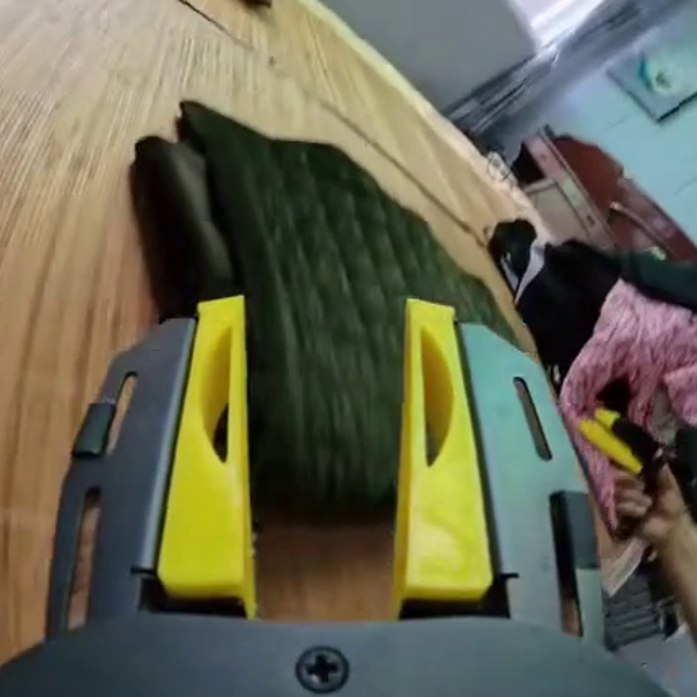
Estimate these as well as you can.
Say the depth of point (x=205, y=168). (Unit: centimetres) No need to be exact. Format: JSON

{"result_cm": 28}

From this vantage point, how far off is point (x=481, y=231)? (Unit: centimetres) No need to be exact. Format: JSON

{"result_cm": 102}

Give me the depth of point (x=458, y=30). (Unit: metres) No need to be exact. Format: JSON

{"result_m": 1.84}

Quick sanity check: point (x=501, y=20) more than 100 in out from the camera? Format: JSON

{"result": false}

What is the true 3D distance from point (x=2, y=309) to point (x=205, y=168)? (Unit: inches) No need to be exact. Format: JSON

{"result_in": 6}

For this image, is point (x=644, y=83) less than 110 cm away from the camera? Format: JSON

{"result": false}

